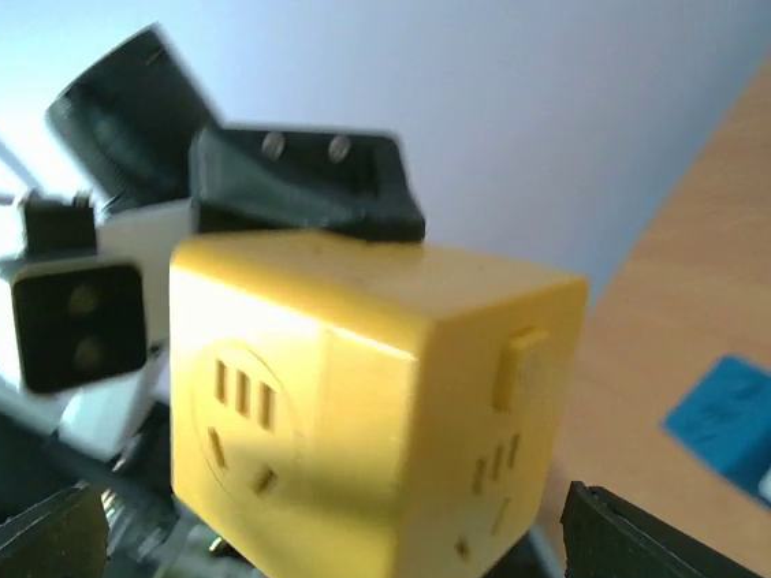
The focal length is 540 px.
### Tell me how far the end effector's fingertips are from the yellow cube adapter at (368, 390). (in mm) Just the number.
34

